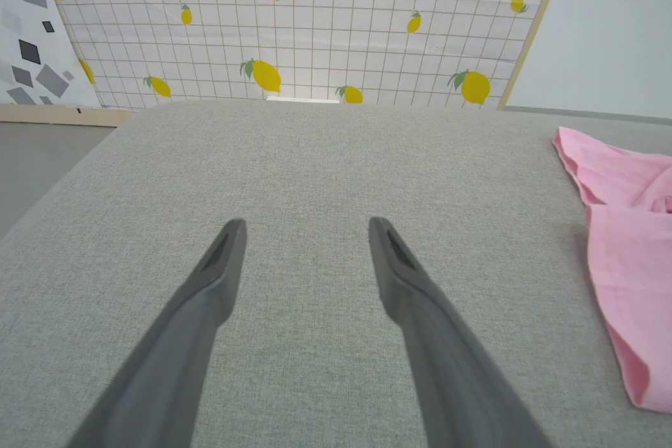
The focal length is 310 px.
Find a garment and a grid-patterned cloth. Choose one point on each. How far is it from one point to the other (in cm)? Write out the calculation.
Garment: pixel (642, 189), depth ≈ 27.4 cm
Grid-patterned cloth: pixel (328, 33), depth ≈ 80.8 cm
Offset across the image ≈ 49.1 cm
Depth offset = 80.8 − 27.4 = 53.4 cm
Distance = √(offset across the image² + depth offset²) = √(49.1² + 53.4²) = 72.5 cm
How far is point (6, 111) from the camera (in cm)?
110.7
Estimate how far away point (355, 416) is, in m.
0.161
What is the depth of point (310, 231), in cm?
24.4
